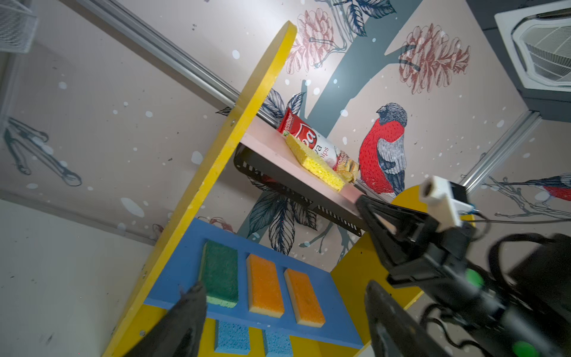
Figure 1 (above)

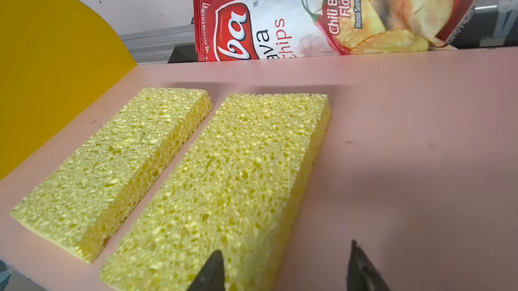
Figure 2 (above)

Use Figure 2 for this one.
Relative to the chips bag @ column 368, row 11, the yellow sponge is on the left in the image.
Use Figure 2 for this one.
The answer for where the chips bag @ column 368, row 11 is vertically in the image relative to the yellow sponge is up.
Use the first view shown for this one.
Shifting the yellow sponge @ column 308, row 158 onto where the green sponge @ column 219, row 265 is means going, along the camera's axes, 6 inches left, 7 inches down and 4 inches forward.
